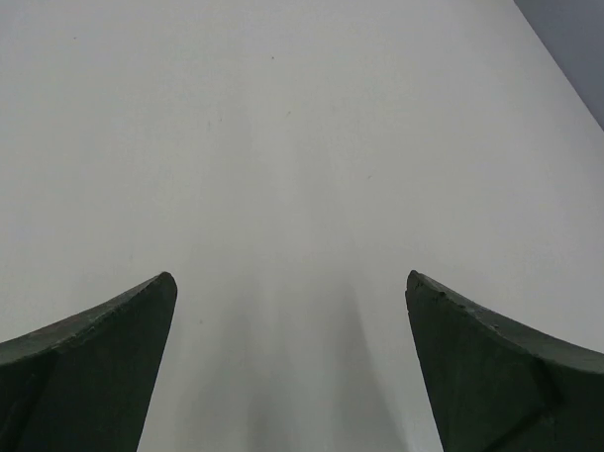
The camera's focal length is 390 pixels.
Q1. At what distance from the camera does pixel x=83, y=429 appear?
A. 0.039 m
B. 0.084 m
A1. B

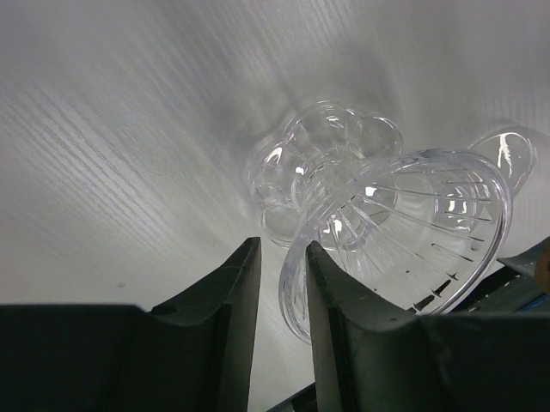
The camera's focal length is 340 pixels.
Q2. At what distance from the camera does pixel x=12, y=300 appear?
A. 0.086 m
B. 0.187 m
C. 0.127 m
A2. B

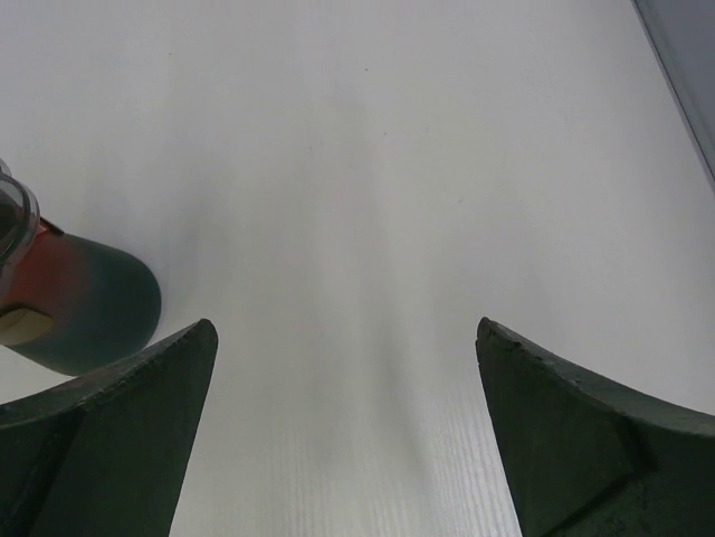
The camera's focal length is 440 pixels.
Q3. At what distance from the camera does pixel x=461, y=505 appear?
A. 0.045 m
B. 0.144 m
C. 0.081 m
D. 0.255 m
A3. D

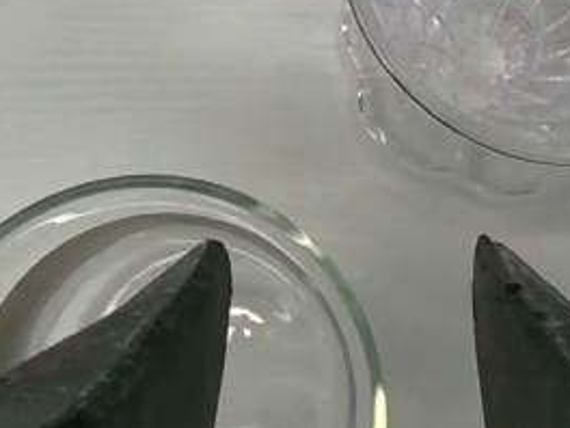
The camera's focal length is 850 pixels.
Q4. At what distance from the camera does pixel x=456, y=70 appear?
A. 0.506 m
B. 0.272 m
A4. B

